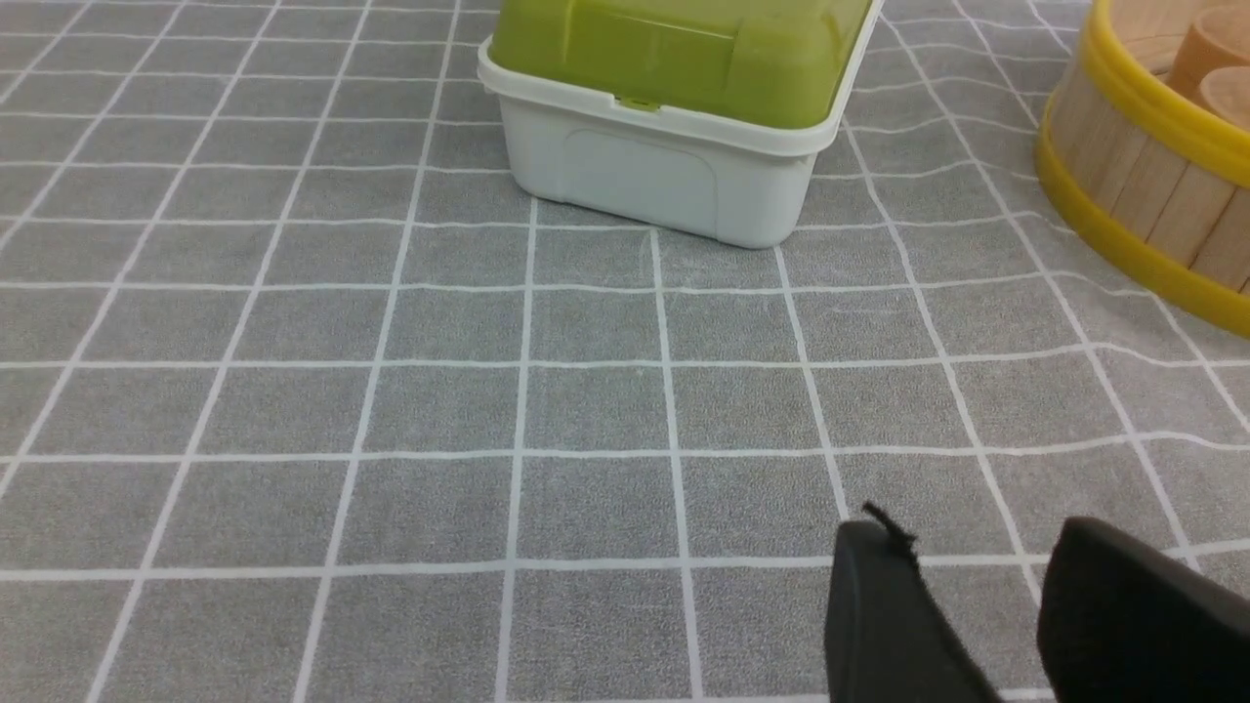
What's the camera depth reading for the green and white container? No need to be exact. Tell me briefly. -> Looks like 0.29 m.
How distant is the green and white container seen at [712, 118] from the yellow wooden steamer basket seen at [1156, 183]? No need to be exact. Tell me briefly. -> Around 0.17 m, point to point.
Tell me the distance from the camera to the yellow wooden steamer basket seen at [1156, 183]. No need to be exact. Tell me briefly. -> Roughly 0.32 m.
